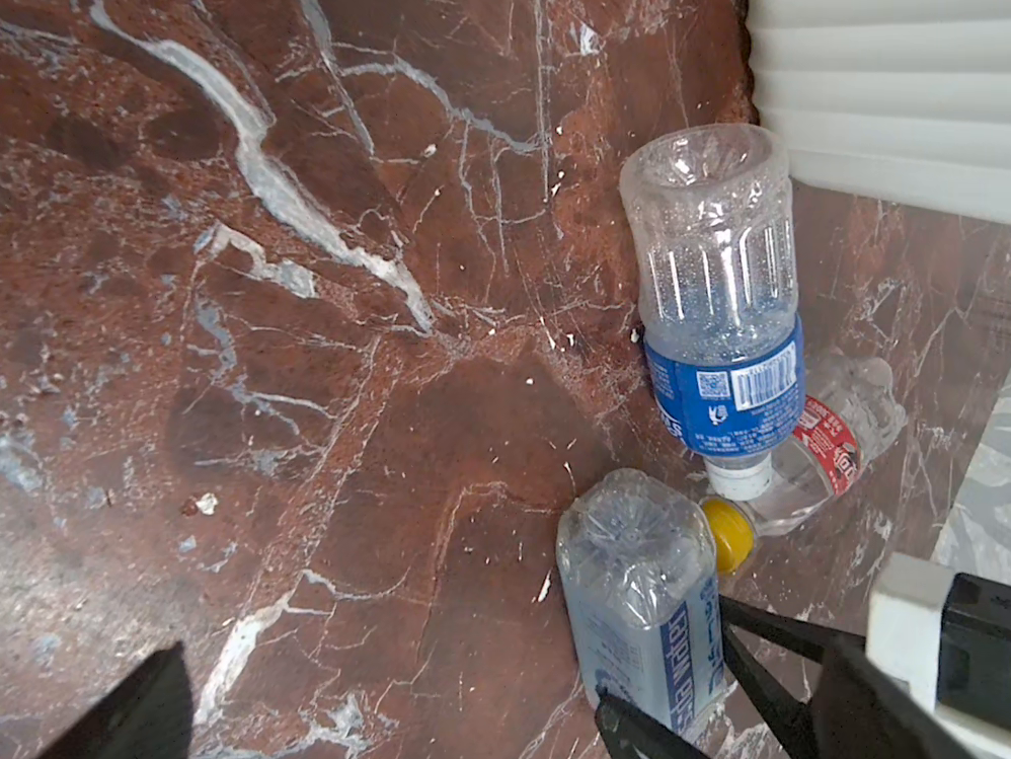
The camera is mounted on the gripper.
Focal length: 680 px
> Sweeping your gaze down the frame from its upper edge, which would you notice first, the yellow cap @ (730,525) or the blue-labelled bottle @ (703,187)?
The blue-labelled bottle
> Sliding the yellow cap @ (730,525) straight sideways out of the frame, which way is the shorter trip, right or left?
Right
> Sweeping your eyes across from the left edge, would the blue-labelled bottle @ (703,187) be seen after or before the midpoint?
After
